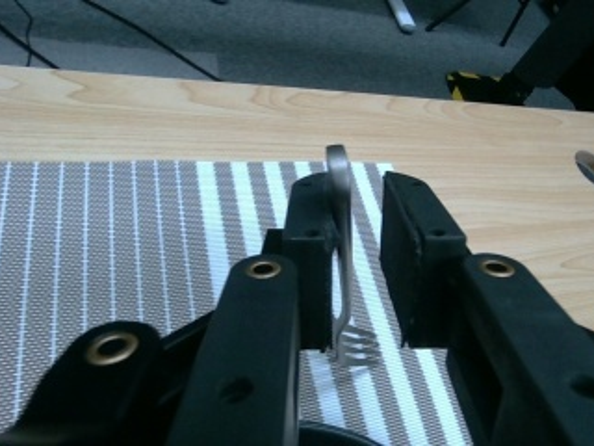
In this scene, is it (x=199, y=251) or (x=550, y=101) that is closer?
(x=199, y=251)

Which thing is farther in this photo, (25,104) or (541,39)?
(541,39)

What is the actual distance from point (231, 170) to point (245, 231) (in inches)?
1.88

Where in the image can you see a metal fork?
(346,249)

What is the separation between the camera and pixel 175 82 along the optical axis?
0.306 meters

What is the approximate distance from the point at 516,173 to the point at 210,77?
108.8 centimetres

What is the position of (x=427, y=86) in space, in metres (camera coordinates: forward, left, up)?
(1.524, -0.509, 0.530)

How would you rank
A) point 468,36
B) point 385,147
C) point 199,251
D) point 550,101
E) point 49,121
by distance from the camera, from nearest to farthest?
point 199,251 < point 49,121 < point 385,147 < point 550,101 < point 468,36

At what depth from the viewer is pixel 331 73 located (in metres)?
1.415

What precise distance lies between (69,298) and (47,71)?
6.46 inches

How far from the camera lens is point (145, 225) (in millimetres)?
242

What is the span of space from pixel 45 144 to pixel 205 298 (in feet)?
0.446

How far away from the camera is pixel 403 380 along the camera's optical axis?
230 millimetres

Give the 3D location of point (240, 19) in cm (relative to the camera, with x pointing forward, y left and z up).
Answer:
(143.7, 19.7, 71.6)

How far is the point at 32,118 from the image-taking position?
26.1 centimetres

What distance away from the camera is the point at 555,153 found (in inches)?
15.38

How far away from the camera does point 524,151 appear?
37.8 centimetres

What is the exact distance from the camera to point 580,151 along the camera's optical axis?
406 millimetres
